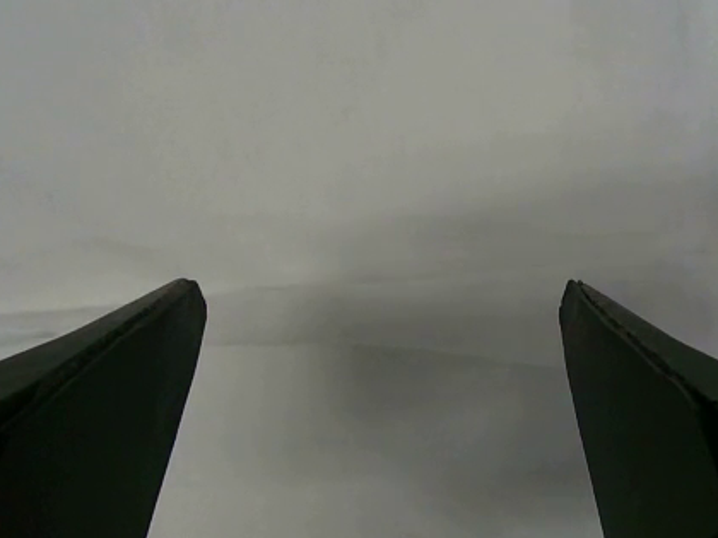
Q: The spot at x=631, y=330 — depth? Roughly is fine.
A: 11 centimetres
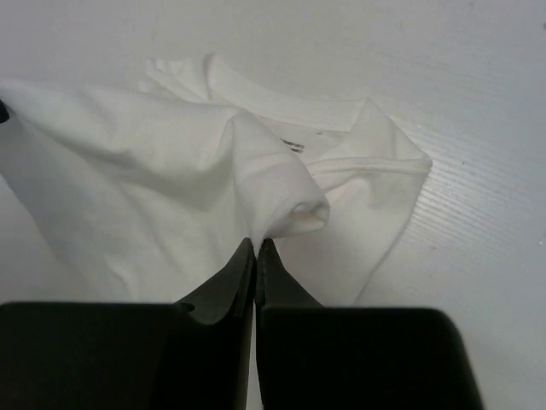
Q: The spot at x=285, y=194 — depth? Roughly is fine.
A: 14 centimetres
